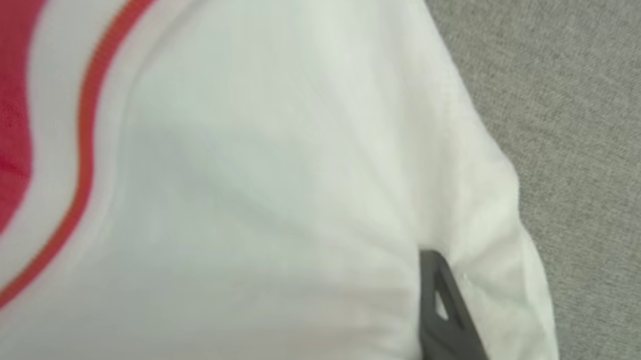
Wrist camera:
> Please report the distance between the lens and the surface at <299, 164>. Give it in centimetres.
11.4
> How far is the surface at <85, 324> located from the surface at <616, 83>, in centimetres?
16.6
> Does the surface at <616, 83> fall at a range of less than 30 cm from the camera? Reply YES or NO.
YES
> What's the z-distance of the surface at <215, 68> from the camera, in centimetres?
11.5
